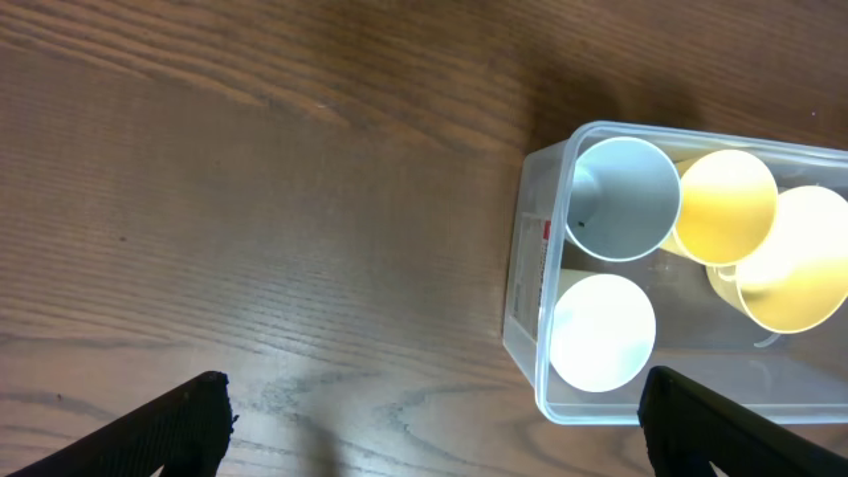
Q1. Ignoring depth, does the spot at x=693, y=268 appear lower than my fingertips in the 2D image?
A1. No

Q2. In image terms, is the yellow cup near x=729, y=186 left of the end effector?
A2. No

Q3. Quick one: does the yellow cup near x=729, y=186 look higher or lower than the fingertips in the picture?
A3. Higher

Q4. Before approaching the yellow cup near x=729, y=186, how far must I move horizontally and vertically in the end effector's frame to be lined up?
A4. Right by 20.9 cm, down by 2.5 cm

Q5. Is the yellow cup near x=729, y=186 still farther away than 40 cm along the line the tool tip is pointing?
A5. No

